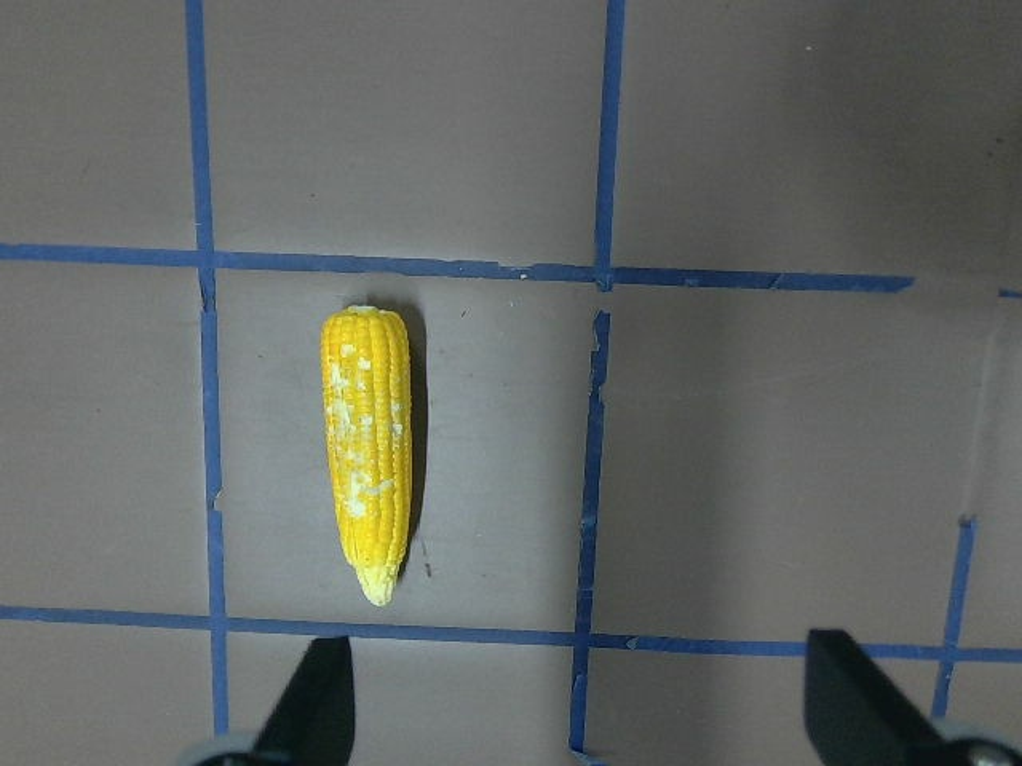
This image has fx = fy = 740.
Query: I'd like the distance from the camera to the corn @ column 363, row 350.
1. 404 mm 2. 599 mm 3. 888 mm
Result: 1
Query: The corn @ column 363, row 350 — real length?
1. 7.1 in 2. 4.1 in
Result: 1
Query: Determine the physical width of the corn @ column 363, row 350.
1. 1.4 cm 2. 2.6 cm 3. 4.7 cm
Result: 3
